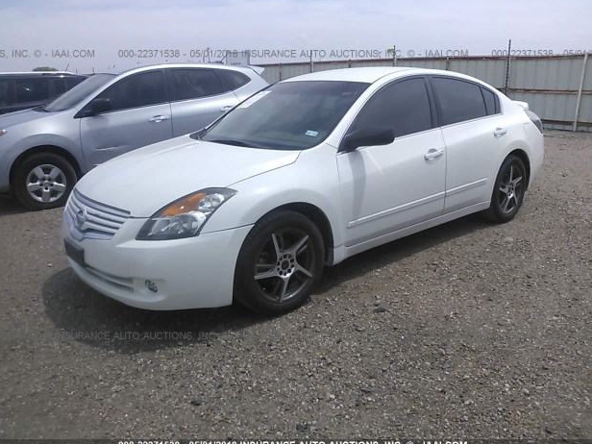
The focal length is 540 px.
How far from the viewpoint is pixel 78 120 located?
22.1 ft

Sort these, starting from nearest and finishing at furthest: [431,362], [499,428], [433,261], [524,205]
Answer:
[499,428]
[431,362]
[433,261]
[524,205]

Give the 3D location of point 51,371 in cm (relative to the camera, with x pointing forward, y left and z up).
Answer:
(312, 140, -86)

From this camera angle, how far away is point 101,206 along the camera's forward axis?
11.8 ft

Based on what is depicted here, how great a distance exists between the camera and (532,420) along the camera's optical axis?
103 inches

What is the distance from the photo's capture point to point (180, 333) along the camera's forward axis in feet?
11.5

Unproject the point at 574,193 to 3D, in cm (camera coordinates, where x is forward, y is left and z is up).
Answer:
(677, -348, 35)

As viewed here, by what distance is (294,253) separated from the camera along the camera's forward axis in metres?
3.72

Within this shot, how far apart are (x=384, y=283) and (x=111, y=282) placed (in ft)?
6.59

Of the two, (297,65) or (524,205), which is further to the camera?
(297,65)

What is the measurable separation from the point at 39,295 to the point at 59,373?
1198mm

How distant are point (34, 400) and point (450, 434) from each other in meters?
2.12

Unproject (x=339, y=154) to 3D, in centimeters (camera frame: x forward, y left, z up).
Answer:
(397, -32, 49)

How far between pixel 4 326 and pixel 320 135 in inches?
101

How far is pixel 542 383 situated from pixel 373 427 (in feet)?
3.30

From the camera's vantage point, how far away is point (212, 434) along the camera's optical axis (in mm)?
2580

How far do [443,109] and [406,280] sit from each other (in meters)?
1.64

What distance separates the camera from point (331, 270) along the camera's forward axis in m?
4.51

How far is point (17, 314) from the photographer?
12.5ft

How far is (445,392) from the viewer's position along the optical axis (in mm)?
2853

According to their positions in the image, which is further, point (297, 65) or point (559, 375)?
point (297, 65)

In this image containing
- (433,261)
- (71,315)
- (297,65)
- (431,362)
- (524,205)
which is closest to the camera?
(431,362)

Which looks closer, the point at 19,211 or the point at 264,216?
the point at 264,216
